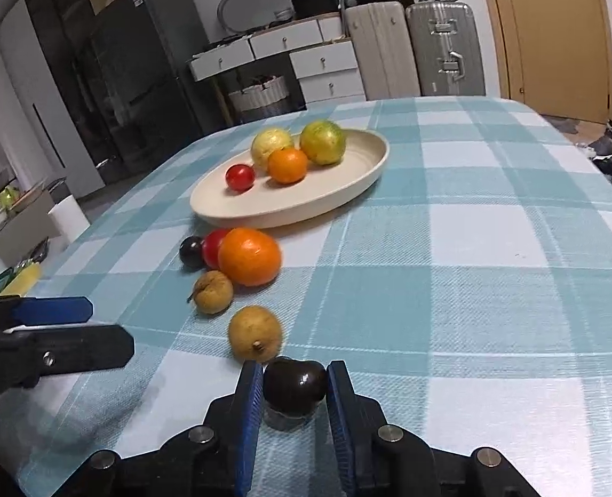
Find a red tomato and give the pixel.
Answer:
[215,246]

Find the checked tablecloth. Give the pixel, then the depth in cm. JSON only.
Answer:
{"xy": [463, 297], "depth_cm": 16.5}

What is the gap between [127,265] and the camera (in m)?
0.297

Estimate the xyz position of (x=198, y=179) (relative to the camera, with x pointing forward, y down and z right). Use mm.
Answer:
(446, -101, -152)

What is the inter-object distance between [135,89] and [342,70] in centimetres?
141.7

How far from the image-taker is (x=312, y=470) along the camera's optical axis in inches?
4.33

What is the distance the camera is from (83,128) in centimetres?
231.5

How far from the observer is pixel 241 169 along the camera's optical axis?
0.333 metres

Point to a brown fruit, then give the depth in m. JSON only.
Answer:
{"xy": [213, 291], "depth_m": 0.191}

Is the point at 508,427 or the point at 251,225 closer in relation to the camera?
the point at 508,427

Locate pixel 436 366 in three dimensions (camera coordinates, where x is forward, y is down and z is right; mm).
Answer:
(136, 53, 61)

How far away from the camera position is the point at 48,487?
4.36 inches

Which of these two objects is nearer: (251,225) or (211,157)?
(251,225)

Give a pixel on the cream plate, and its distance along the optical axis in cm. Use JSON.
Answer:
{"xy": [277, 214], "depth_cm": 23.7}

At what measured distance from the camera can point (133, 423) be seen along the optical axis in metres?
0.146

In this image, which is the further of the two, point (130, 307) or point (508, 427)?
point (130, 307)

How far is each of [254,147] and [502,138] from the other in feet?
0.974

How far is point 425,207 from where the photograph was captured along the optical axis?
0.801 feet

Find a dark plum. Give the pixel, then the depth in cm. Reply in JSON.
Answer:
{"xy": [294, 385], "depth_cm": 11.3}

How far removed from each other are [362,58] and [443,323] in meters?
1.745

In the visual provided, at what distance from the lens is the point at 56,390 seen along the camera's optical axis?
7.00 inches

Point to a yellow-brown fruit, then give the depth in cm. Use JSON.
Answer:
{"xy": [254, 331], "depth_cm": 14.9}

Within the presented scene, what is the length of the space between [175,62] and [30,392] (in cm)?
214.9
